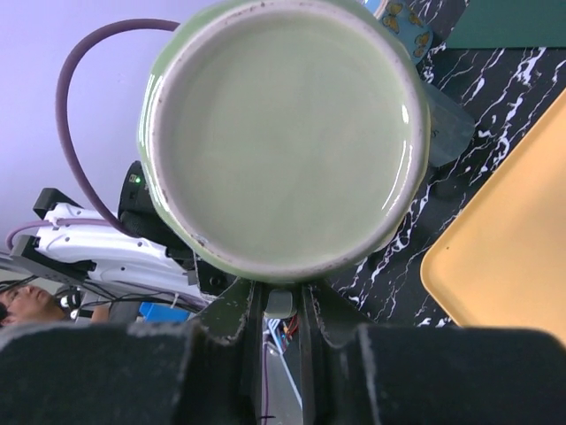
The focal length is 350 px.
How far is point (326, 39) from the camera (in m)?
0.09
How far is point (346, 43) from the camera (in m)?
0.09
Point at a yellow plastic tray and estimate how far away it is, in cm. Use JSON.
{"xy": [493, 270], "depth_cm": 35.5}
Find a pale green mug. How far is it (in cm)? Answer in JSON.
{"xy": [284, 137], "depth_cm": 9.0}
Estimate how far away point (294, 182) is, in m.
0.09
